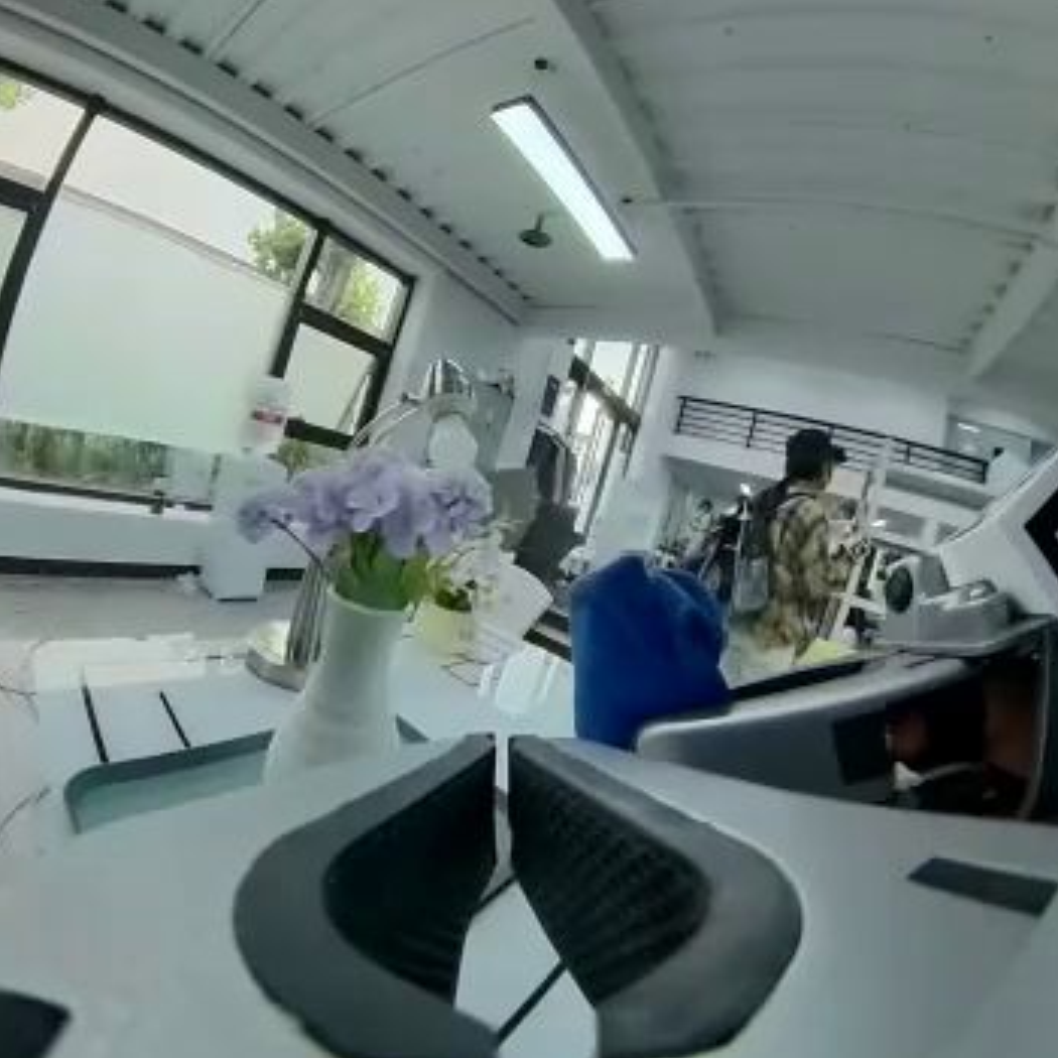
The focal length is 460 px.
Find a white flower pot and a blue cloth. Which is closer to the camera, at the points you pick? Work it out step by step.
White flower pot: at (340, 714), depth ≈ 28.5 cm
Blue cloth: at (651, 636), depth ≈ 14.6 cm
Comparison: 14.6 < 28.5
Closer to the camera: blue cloth
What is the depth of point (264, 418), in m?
2.42
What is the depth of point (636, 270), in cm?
317.8
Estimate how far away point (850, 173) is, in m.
1.52
